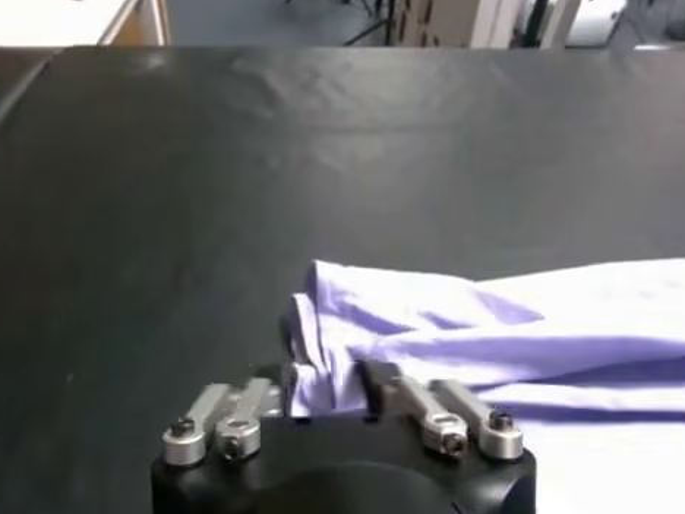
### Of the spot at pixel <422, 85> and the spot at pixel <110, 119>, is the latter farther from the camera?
No.

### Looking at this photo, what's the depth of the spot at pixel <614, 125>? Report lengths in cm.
~49.8 cm.

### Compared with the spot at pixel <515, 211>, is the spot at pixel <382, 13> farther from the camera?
Yes.

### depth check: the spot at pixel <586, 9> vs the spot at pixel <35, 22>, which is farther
The spot at pixel <586, 9>.

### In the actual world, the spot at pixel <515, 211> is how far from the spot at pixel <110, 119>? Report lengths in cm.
~37.6 cm.

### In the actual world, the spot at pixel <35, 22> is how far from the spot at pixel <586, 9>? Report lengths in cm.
~284.1 cm.

